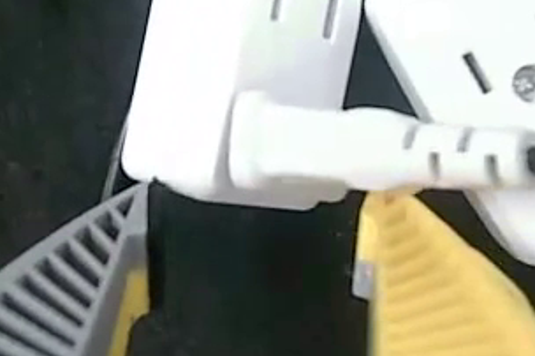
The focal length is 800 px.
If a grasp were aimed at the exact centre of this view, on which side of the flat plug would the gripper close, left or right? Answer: Left.
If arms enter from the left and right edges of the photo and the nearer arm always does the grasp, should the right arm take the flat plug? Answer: Yes.
